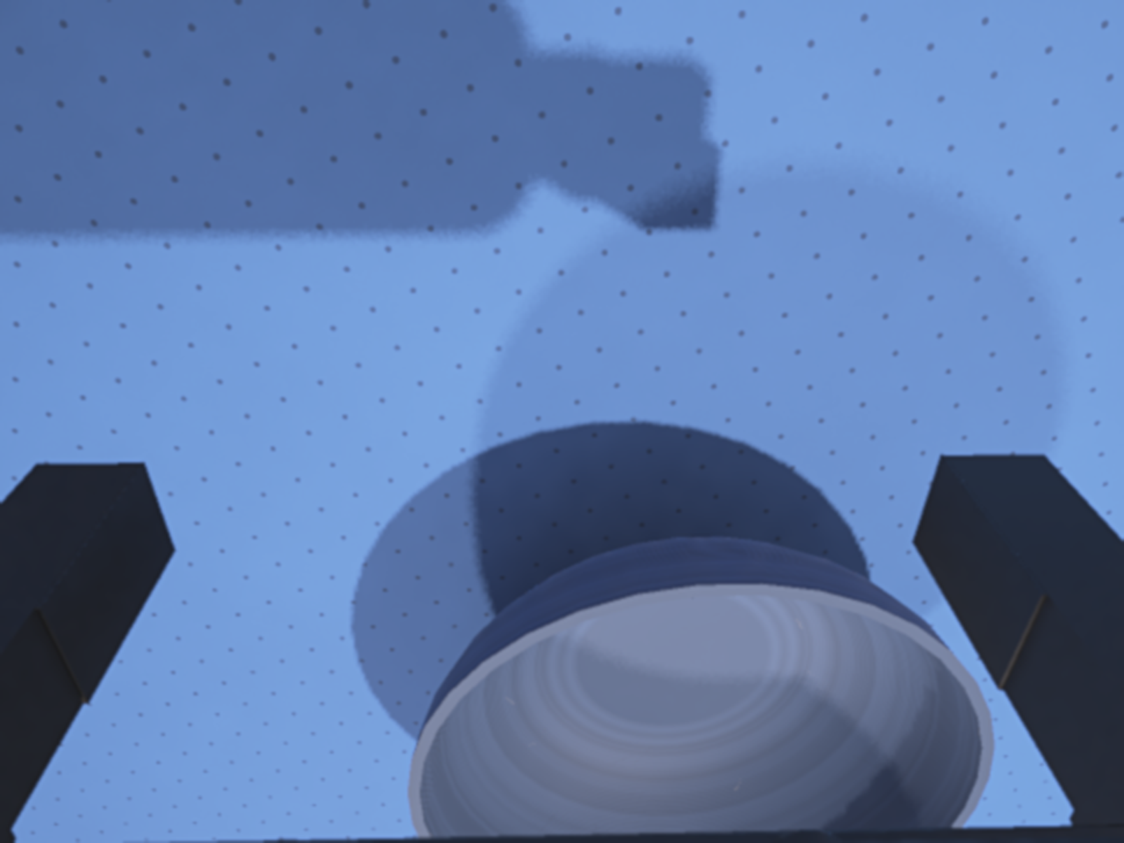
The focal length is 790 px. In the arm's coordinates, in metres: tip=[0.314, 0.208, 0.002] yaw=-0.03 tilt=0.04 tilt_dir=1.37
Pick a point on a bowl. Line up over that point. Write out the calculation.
Bowl: pixel (701, 705)
Where the gripper would land: (542, 286)
Error right in the picture ≈ 0.048 m
Error up in the picture ≈ -0.137 m
Picture right, in the arm's axes = (cos(yaw), sin(yaw)) = (cos(-0.03), sin(-0.03)) = (1.000, -0.030)
Picture up, in the arm's axes = (-sin(yaw), cos(yaw)) = (0.030, 1.000)
Move = error right × picture right + error up × picture up = 0.048 × (1.000, -0.030) + (-0.137) × (0.030, 1.000) = (0.044, -0.138) m
New position = tip + move = (0.314, 0.208) + (0.044, -0.138) = (0.358, 0.070) m
Distance to move = √(0.044² + (-0.138)²) = 0.145 m
Lined up already (within 0.02 m)? 0.145 ≥ 0.02, so no
